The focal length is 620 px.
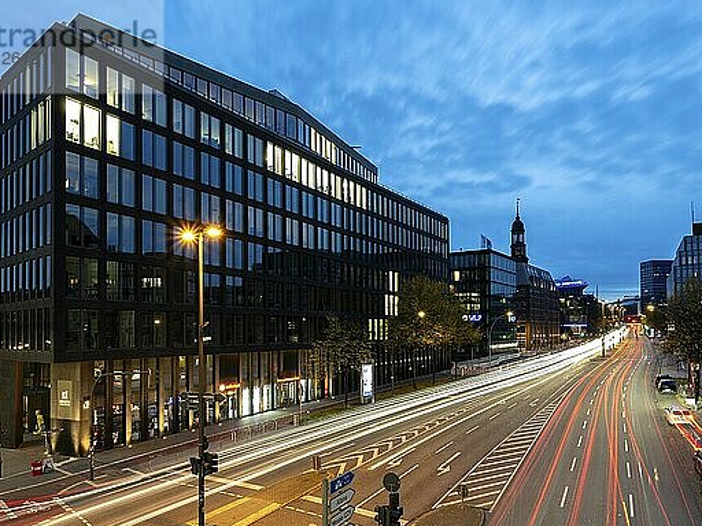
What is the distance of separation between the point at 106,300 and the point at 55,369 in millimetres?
5886

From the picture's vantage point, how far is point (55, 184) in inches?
1676

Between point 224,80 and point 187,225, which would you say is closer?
point 187,225

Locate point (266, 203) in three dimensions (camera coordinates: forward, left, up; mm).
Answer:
(62973, 8544, 6043)

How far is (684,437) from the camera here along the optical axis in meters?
43.5

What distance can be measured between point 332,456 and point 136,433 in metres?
17.3

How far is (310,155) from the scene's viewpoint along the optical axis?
232 feet

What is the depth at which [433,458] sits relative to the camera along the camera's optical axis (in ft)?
123

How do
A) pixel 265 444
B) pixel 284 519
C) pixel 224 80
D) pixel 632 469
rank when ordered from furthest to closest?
pixel 224 80
pixel 265 444
pixel 632 469
pixel 284 519

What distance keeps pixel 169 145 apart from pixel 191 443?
23.9 meters

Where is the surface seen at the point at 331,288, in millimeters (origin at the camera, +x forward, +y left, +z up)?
(73580, 2355, -3030)

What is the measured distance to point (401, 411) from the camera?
5764 cm

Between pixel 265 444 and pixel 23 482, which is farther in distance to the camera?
pixel 265 444

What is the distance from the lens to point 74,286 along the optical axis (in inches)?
1706

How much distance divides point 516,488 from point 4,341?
1620 inches

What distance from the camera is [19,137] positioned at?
48167 millimetres

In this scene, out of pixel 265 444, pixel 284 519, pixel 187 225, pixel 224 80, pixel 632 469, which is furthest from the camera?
pixel 224 80

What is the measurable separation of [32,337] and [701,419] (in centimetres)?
5342

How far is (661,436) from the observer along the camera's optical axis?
4400cm

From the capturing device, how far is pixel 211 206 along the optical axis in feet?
183

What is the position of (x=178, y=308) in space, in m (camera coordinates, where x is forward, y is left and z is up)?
(51.44, 14.21, -3.81)

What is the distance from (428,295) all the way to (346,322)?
39.8ft

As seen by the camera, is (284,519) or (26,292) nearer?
(284,519)
